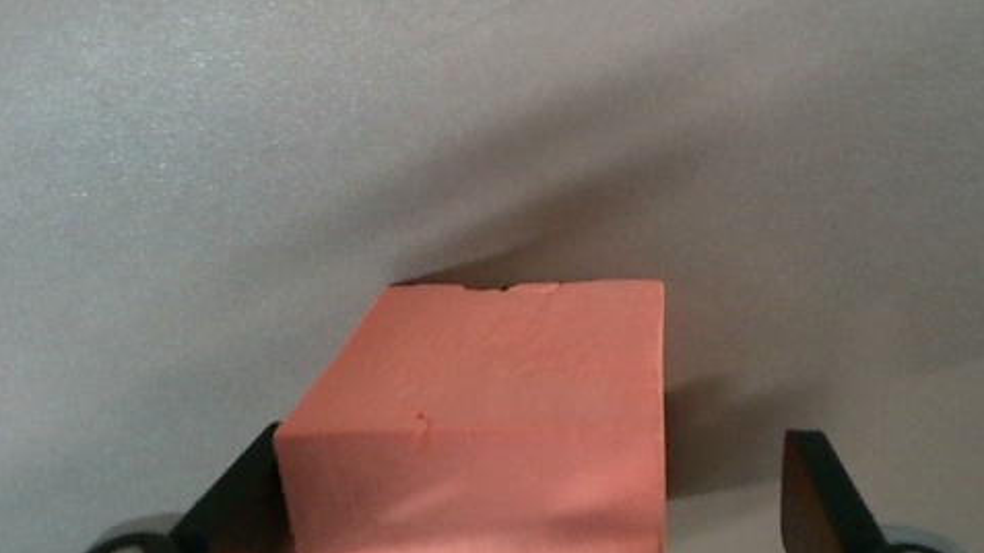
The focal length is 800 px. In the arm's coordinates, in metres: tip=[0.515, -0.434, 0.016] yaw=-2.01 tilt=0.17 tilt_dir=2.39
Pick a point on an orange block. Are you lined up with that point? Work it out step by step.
Orange block: at (475, 452)
Where the gripper would land: (548, 474)
Error right in the image ≈ -0.006 m
Error up in the image ≈ 0.028 m
Image right, in the arm's axes = (cos(yaw), sin(yaw)) = (cos(-2.01), sin(-2.01)) = (-0.425, -0.905)
Image up, in the arm's axes = (-sin(yaw), cos(yaw)) = (0.905, -0.425)
Move = error right × image right + error up × image up = -0.006 × (-0.425, -0.905) + 0.028 × (0.905, -0.425) = (0.028, -0.006) m
Target = tip + move = (0.515, -0.434) + (0.028, -0.006) = (0.543, -0.440) m
Length of the move = √(0.028² + (-0.006)²) = 0.029 m
Lined up (within 0.02 m)? 0.029 ≥ 0.02, so no
